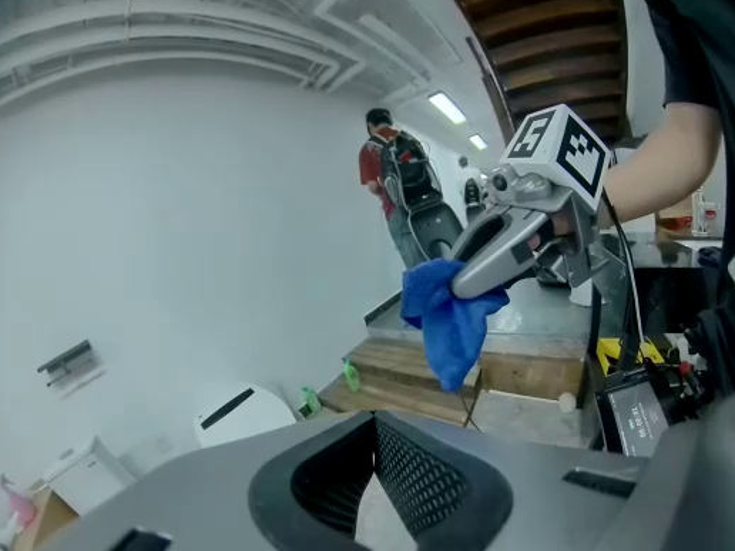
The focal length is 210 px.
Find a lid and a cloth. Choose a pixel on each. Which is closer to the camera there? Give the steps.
Lid: pixel (242, 410), depth ≈ 86.4 cm
Cloth: pixel (445, 318), depth ≈ 20.2 cm
Compare the depths: 20.2 < 86.4
Answer: cloth
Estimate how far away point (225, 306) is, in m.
1.093
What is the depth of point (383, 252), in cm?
216.8
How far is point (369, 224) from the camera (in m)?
2.022
